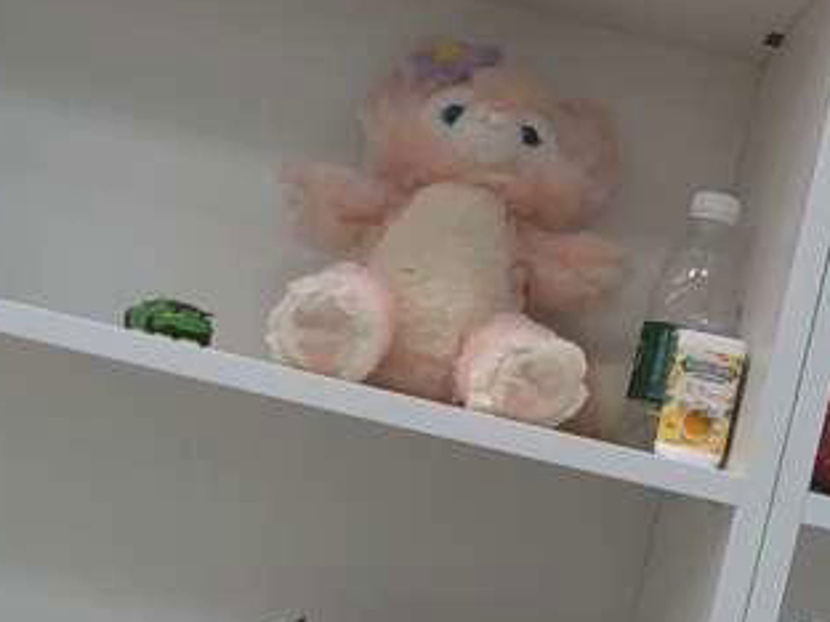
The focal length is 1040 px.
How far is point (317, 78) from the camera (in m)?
0.83
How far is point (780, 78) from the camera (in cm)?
74.6
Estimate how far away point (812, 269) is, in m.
0.59
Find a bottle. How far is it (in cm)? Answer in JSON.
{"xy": [695, 296], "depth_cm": 68.9}
